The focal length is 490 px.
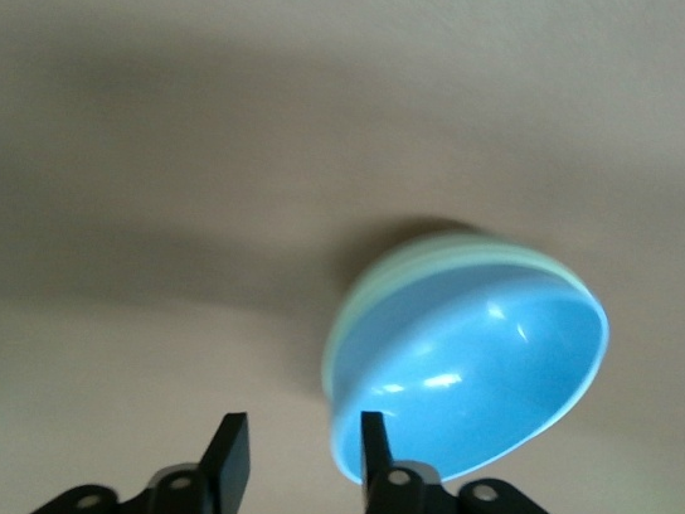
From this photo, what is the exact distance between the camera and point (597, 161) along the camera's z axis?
0.249m

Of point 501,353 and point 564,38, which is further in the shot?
point 501,353

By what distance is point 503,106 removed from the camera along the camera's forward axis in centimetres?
23.2

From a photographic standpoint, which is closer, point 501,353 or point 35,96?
point 35,96

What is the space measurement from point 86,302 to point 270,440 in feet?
0.496

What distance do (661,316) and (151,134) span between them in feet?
1.024

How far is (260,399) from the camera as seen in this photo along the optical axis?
0.315 meters

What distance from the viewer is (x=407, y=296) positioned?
220mm

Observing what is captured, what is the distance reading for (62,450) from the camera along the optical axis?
322mm

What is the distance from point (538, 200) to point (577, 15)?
88 mm

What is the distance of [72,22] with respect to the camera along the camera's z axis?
0.658ft

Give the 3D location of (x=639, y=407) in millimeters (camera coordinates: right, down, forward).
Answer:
(209, 106, 344)

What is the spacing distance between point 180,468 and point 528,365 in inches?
7.87

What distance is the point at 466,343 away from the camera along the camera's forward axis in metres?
0.270

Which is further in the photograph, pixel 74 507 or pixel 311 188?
pixel 311 188

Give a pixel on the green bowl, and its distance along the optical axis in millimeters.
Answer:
(432,257), 234 millimeters

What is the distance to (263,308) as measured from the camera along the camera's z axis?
279 mm

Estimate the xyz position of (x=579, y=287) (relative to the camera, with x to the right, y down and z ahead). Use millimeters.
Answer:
(110, 14, 228)
